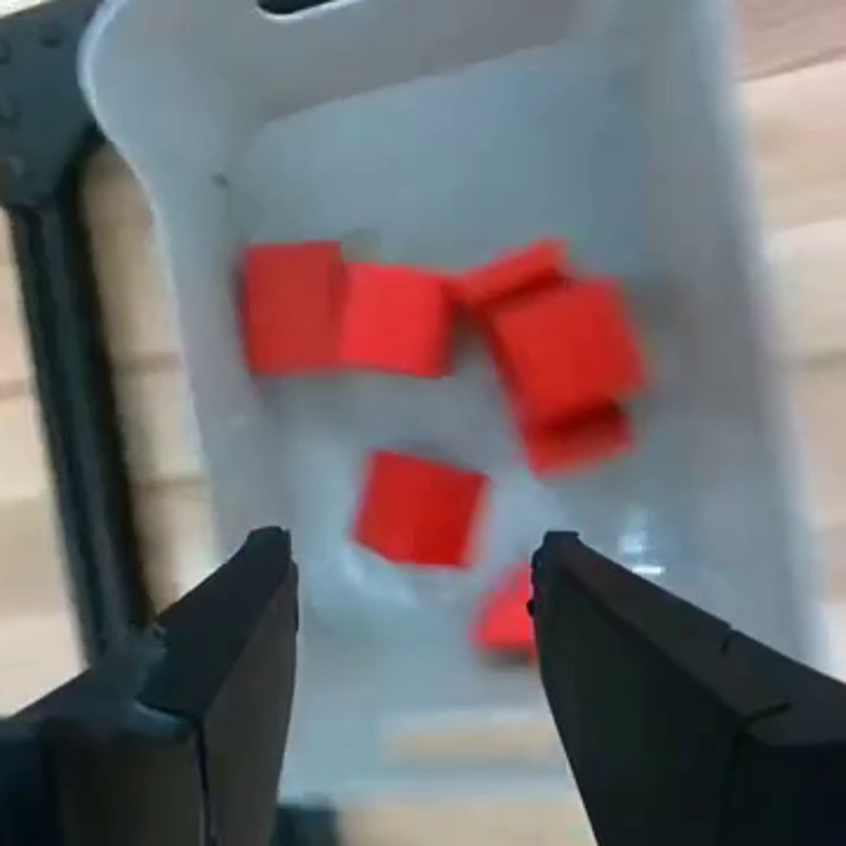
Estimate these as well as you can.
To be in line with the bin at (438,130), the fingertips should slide 2 centimeters right.
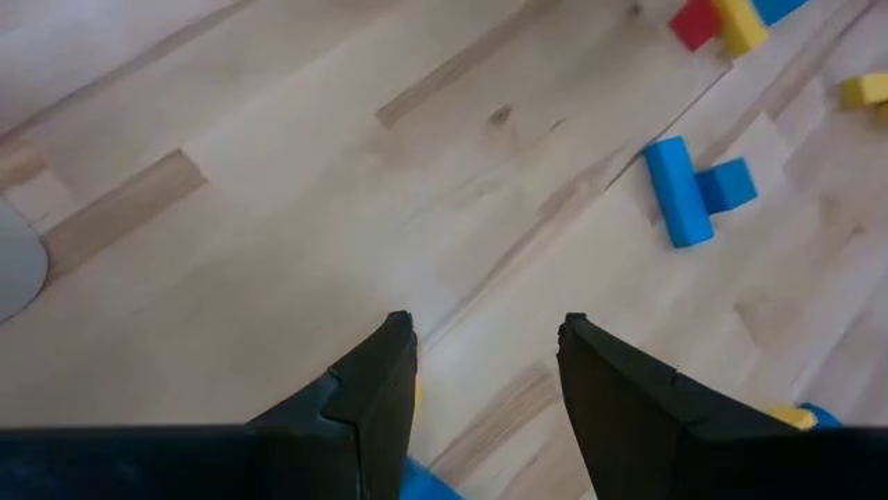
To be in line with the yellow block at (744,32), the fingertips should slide 22 centimeters right.
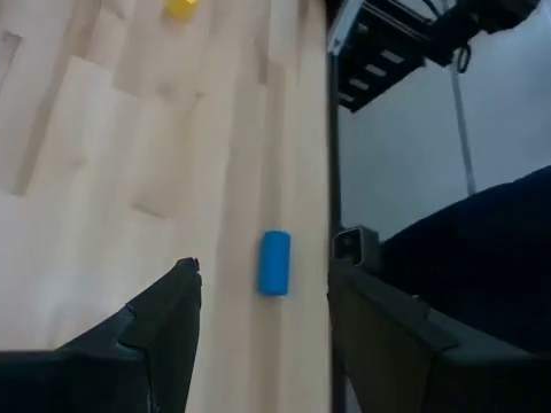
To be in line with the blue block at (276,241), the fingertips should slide 3 centimeters right.
